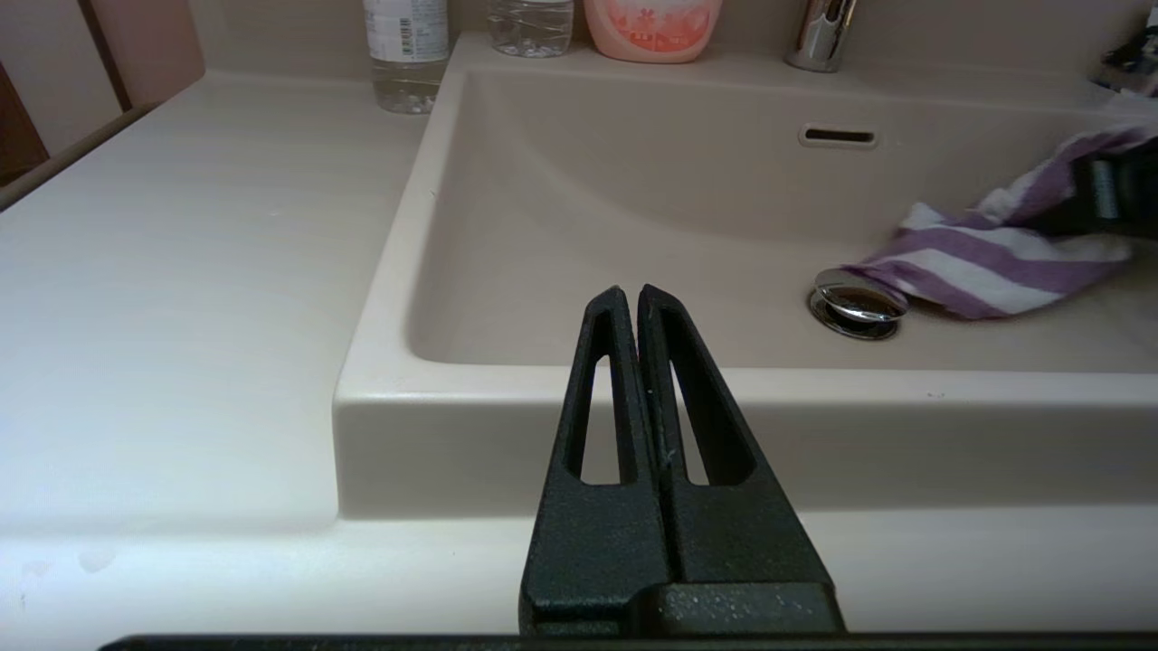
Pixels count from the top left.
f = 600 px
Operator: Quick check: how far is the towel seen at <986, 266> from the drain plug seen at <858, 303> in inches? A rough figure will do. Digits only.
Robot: 4
